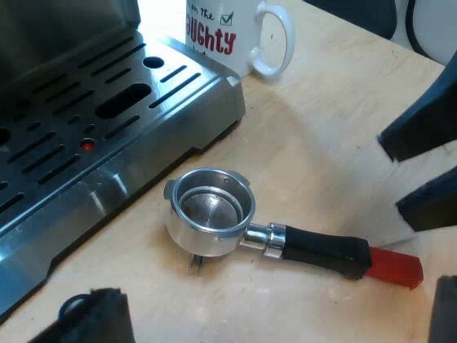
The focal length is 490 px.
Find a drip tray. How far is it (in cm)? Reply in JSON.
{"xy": [104, 120], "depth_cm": 38.9}
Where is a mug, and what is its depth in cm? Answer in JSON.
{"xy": [224, 28], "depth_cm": 49.1}
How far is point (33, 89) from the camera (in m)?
0.400
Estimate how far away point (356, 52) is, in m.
0.616
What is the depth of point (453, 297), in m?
0.106
